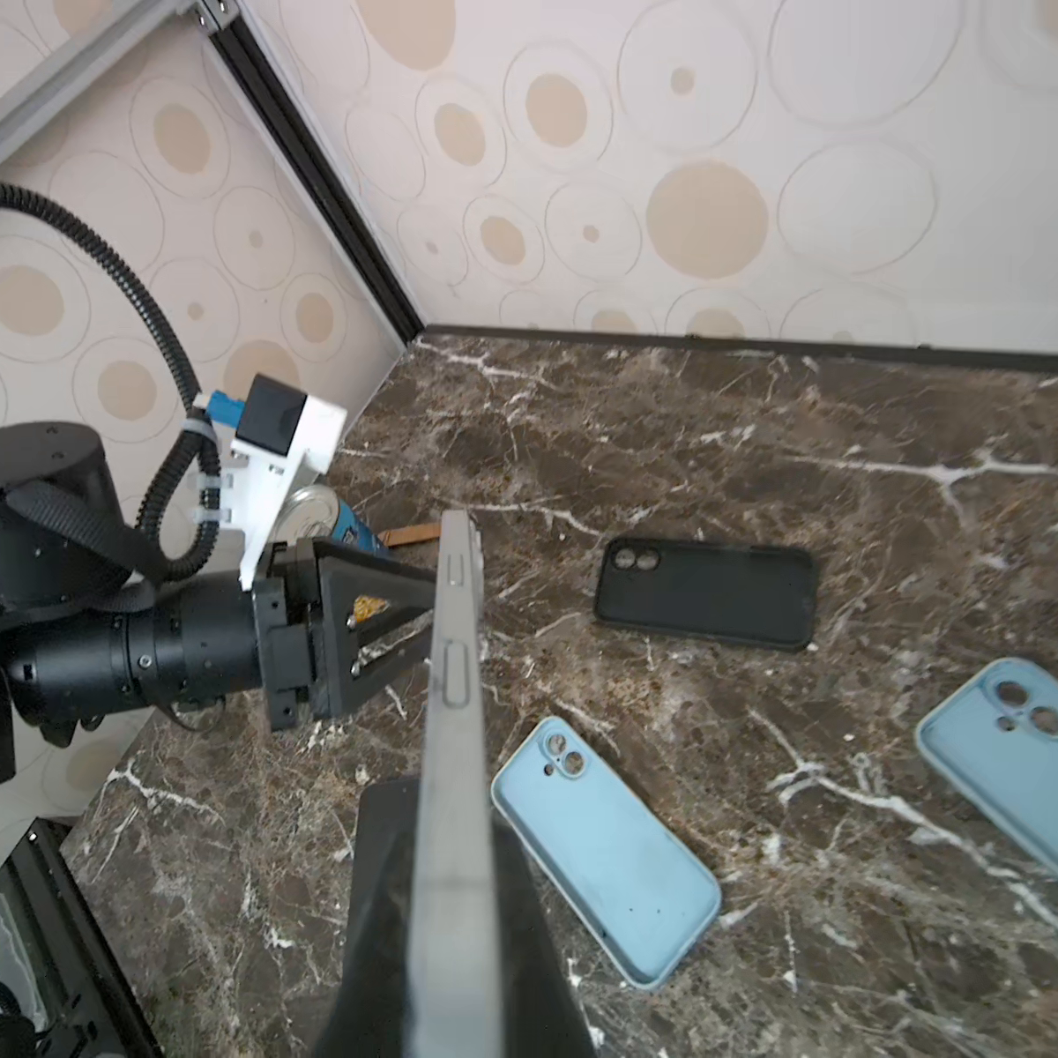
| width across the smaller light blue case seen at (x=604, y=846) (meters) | 0.077 |
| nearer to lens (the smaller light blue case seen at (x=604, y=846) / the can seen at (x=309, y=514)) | smaller light blue case |
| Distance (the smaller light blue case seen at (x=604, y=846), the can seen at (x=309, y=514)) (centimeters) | 33.9 |
